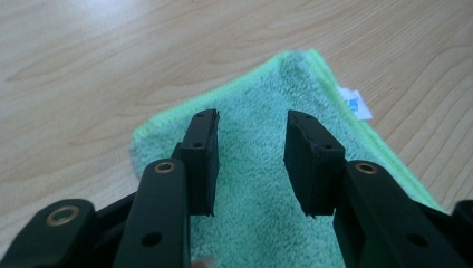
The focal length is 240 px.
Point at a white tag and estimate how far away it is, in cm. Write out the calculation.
Pixel: (350, 95)
Opposite edges: (346, 88), (366, 118)
Apparent span = sqrt((366 - 346)^2 + (118 - 88)^2) = 36 px
Real span ≈ 2.4 cm
Depth = focal length * real span / apparent span = 240 * 2.4 / 36 = 16.0 cm
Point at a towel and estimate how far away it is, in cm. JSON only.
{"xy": [260, 233], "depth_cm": 11.8}
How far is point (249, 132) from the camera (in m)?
0.132
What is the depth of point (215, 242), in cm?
11.4
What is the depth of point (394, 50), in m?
0.185
